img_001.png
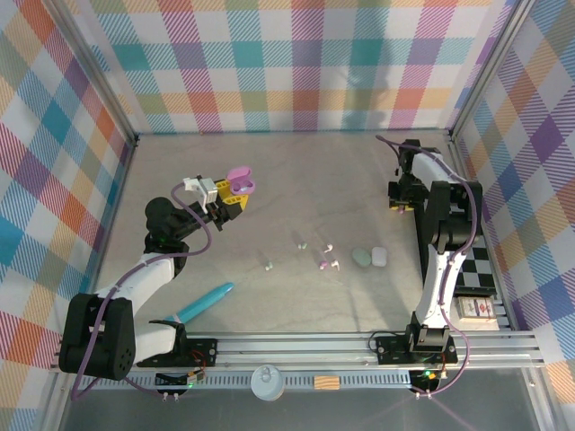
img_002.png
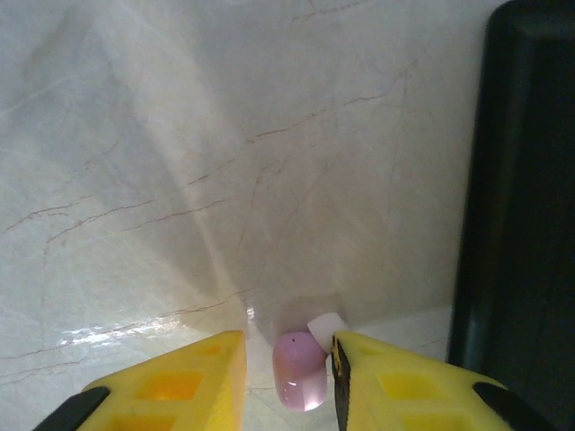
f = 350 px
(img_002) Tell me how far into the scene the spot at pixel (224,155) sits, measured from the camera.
7.8 cm
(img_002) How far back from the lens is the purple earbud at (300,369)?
9.1 cm
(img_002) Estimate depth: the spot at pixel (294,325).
9.8 cm
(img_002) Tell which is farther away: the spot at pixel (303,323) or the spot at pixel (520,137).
the spot at pixel (303,323)
